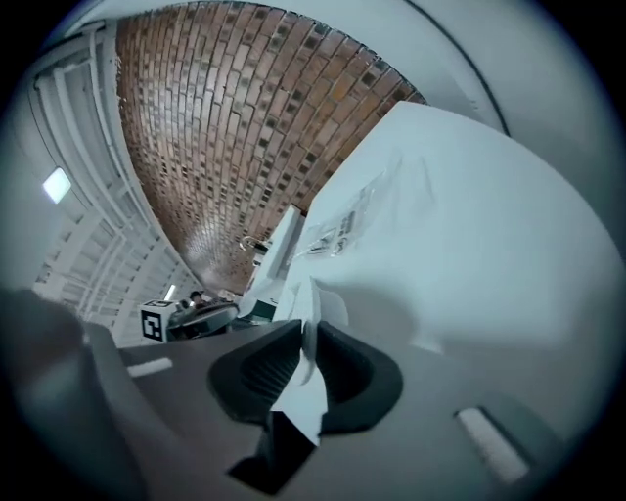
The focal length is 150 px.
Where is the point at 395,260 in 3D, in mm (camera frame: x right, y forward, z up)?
(100, 161, -15)

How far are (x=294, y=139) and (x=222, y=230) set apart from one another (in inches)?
46.84

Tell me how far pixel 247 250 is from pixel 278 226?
2.344 ft

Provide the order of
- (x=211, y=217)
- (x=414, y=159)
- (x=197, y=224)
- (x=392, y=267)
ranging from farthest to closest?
1. (x=197, y=224)
2. (x=211, y=217)
3. (x=414, y=159)
4. (x=392, y=267)

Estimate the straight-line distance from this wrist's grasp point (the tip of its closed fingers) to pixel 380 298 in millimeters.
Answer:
98

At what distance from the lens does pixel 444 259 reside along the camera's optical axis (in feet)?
0.359

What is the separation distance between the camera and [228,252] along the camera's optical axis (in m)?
1.819

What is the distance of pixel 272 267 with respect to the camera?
0.697 meters

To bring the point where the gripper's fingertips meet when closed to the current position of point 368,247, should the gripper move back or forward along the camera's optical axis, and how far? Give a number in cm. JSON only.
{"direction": "forward", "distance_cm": 11.1}

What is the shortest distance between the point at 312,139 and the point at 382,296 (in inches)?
27.06

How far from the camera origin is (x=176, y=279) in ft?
11.236

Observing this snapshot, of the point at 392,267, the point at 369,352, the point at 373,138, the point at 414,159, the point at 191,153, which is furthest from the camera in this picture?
the point at 191,153

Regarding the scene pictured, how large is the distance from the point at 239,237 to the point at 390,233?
1.491 meters

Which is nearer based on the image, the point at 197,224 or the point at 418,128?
the point at 418,128

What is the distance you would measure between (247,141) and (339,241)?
719 millimetres

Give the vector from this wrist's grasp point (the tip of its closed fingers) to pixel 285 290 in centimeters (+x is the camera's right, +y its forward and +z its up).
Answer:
(-8.0, 36.6, -8.6)

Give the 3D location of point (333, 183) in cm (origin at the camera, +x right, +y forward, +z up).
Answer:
(8.9, 58.2, 27.0)

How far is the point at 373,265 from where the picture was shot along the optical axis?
19.0 cm

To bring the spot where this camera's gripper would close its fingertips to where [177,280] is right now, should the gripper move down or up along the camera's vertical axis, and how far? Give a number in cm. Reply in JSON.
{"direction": "down", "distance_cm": 90.7}

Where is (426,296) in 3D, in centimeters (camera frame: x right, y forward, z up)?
(10.4, 10.9, -4.3)

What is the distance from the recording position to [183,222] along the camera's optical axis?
1.425 m

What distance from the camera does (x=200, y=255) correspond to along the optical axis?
226.4cm

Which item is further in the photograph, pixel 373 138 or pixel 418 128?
pixel 373 138

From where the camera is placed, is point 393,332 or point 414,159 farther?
point 414,159

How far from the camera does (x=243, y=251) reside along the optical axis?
1.680 meters

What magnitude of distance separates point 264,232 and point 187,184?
2.511 ft

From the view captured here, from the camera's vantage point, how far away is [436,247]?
4.78 inches
